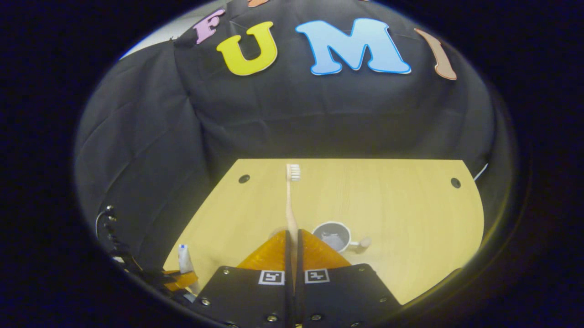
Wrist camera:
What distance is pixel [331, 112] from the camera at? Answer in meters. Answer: 0.539
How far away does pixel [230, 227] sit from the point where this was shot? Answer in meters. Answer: 0.421
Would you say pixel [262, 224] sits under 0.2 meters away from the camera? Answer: no
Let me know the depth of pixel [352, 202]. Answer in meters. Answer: 0.410
